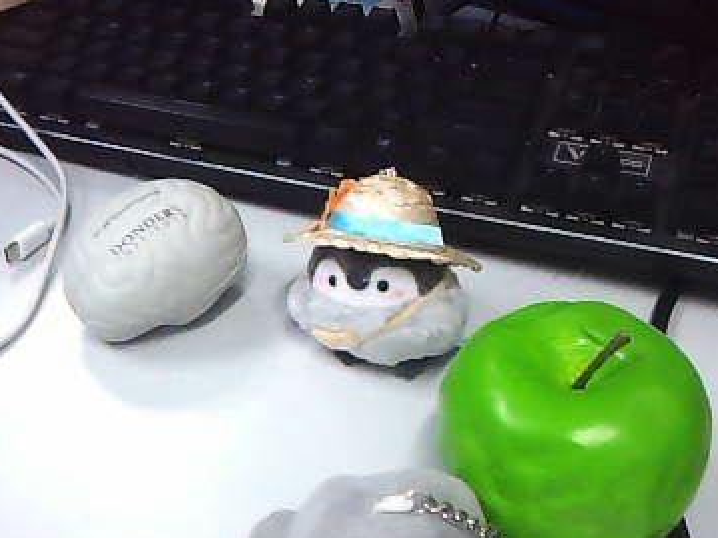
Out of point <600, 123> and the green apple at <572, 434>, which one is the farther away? Farther: point <600, 123>
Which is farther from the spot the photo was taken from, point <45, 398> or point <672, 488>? I'd go with point <45, 398>.
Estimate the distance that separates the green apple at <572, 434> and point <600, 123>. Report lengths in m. Straight line: 0.215m.
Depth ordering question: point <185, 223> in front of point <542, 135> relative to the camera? yes
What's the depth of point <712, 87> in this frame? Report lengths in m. Around 0.429m.
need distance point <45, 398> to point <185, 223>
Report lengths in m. Roughly 0.083m.
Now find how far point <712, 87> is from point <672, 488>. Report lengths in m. Straight line: 0.244m.
